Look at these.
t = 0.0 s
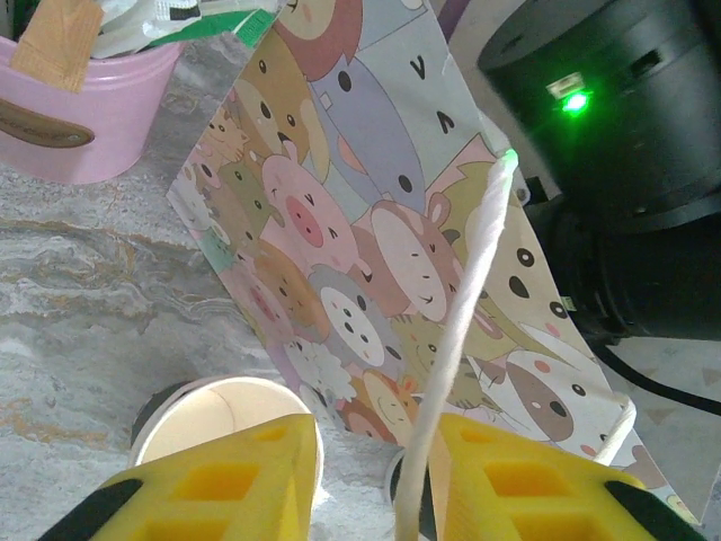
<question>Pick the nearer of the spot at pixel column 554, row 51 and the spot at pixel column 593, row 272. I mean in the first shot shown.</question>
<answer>spot at pixel column 554, row 51</answer>
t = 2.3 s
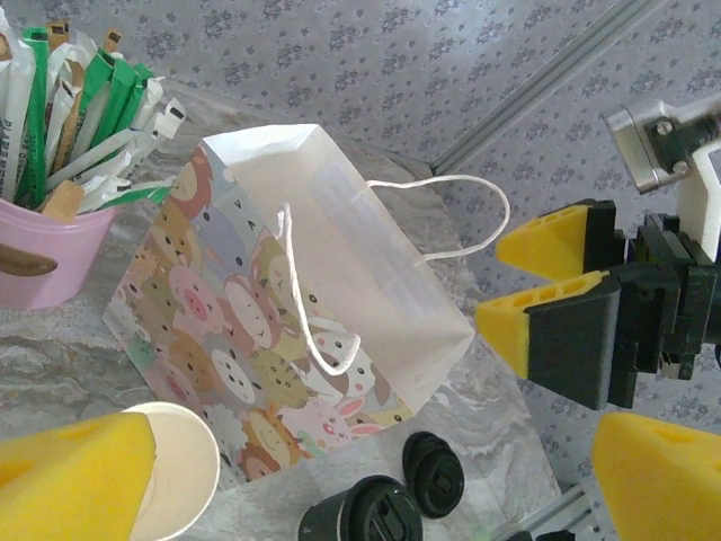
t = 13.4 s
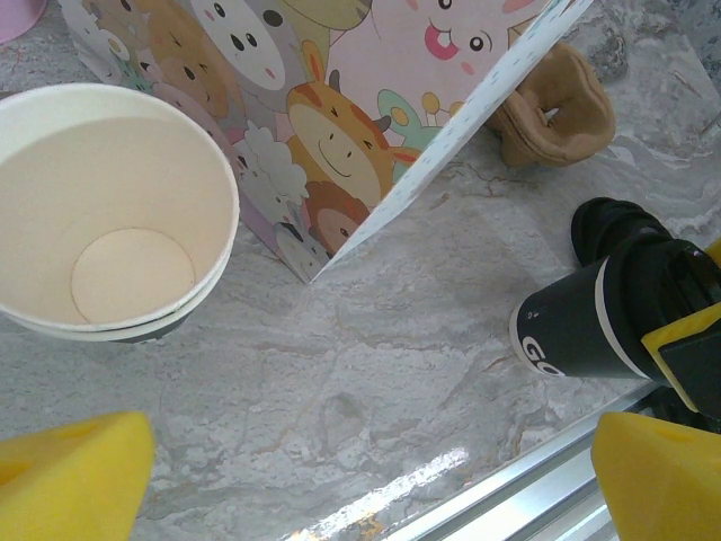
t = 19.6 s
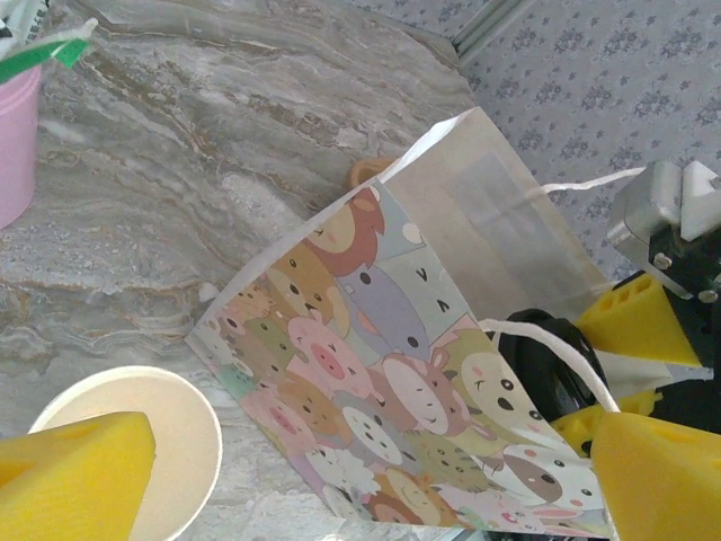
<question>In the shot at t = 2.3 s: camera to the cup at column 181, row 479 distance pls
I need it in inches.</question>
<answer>13.6</answer>
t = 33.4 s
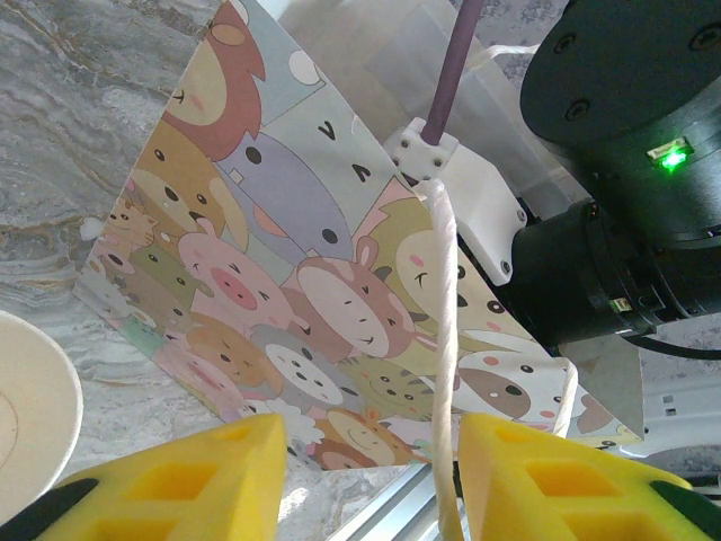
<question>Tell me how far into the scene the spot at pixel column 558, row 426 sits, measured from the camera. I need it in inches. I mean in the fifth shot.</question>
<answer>5.9</answer>
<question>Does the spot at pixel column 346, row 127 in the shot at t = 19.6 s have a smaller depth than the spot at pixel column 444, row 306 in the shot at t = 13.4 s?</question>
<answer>no</answer>
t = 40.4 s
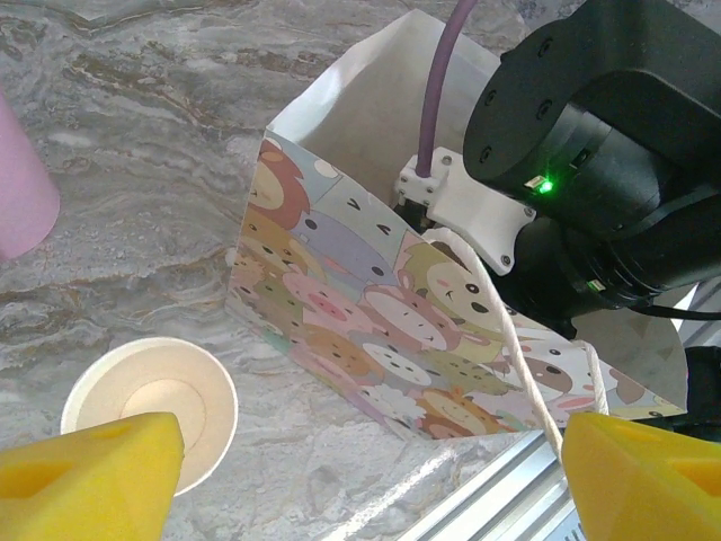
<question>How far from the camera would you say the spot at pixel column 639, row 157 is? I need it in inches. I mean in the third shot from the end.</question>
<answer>27.8</answer>
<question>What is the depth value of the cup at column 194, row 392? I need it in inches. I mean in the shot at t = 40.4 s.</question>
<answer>13.6</answer>
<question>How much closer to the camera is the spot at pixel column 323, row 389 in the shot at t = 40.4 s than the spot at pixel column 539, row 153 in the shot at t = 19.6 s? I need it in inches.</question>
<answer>16.6</answer>
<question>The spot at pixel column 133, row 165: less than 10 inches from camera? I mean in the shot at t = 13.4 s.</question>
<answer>yes</answer>
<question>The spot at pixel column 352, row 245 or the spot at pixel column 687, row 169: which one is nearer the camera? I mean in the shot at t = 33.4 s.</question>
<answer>spot at pixel column 687, row 169</answer>
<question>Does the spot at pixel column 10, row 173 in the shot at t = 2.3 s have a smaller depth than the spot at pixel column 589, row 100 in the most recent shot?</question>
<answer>no</answer>
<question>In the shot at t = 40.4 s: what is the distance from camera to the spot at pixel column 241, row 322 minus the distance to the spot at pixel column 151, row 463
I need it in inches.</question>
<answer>12.4</answer>
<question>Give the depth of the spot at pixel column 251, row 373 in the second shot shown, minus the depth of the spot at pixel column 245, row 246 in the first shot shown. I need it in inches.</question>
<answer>2.3</answer>
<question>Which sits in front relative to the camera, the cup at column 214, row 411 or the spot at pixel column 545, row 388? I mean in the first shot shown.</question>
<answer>spot at pixel column 545, row 388</answer>
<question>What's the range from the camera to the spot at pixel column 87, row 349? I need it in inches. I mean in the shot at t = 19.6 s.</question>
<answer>12.7</answer>
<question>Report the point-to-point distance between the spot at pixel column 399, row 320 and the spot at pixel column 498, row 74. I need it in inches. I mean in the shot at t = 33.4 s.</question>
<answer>4.8</answer>
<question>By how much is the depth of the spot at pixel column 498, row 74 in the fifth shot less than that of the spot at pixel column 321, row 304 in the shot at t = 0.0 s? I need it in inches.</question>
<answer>1.3</answer>
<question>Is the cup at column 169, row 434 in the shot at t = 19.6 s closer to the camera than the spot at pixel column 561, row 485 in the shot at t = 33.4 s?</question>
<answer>no</answer>
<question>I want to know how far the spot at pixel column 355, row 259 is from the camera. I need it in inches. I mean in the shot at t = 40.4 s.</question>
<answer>8.2</answer>
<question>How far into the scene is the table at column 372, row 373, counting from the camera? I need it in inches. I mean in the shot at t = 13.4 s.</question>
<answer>11.5</answer>
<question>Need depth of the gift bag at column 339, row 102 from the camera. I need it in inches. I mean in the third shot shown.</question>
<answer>6.3</answer>
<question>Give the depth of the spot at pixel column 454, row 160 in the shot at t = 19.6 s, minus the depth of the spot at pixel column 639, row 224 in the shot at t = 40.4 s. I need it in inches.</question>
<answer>3.8</answer>
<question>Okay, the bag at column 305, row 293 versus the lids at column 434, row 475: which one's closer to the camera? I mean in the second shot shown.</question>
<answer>bag</answer>
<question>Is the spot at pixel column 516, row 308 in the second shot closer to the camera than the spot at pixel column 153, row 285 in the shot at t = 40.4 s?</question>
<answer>yes</answer>
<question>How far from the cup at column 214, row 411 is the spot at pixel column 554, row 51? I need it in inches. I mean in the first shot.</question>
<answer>11.3</answer>
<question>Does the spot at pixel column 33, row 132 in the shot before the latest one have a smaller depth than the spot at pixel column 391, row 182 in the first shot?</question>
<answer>no</answer>
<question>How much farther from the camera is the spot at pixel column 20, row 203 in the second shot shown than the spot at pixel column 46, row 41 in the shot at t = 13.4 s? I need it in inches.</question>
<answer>2.3</answer>
